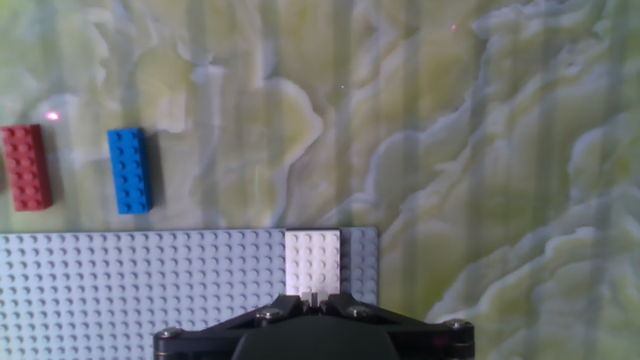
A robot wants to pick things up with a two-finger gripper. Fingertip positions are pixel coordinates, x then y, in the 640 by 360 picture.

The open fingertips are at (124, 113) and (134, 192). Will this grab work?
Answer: No

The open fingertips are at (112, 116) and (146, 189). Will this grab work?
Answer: No

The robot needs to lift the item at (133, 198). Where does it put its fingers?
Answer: [[97, 172], [168, 168]]

